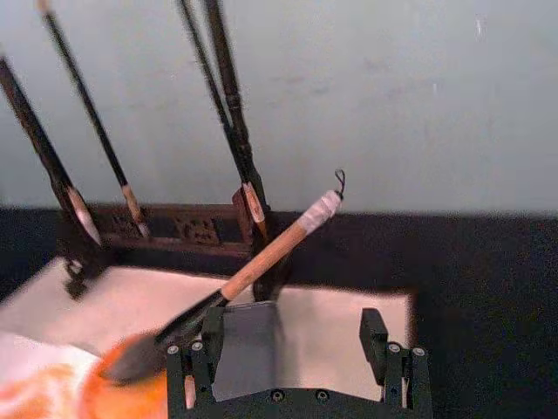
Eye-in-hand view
Prompt: Measure how much further back the surface at [485, 330] is relative to the surface at [338, 200].
A: 4.4 centimeters B: 14.9 centimeters C: 8.1 centimeters
Response: A

Prompt: The surface at [485, 330] is how far from the surface at [177, 269]?
A: 10.4 centimeters B: 22.6 centimeters C: 15.4 centimeters D: 33.3 centimeters
Response: D

Prompt: How far into the scene is the surface at [463, 193], counting from the camera?
A: 41.1 centimeters B: 24.9 centimeters C: 67.7 centimeters
Response: A

Prompt: Quick one: depth of the surface at [357, 357]?
A: 28.2 centimeters B: 48.2 centimeters
Response: A

